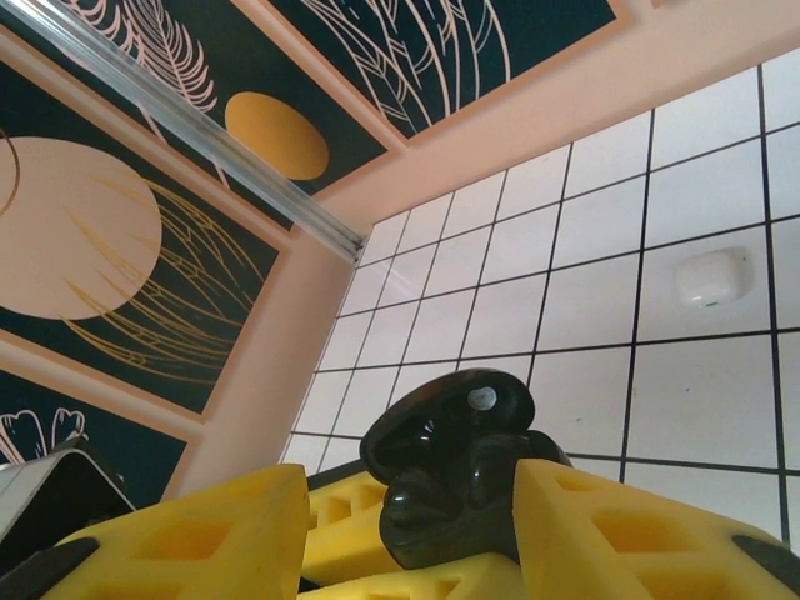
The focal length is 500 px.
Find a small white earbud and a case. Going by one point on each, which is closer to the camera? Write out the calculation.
Small white earbud: pixel (713, 278), depth ~ 38.9 cm
Case: pixel (456, 483), depth ~ 11.8 cm
Compare the depths: 11.8 < 38.9
Closer to the camera: case
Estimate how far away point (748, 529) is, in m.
0.065
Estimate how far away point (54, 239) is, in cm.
65.5
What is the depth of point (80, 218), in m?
0.678
